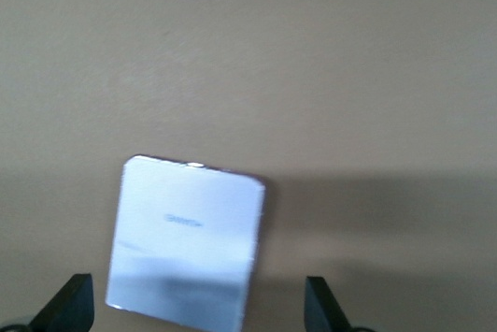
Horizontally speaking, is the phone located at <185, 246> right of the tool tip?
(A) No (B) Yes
(A)
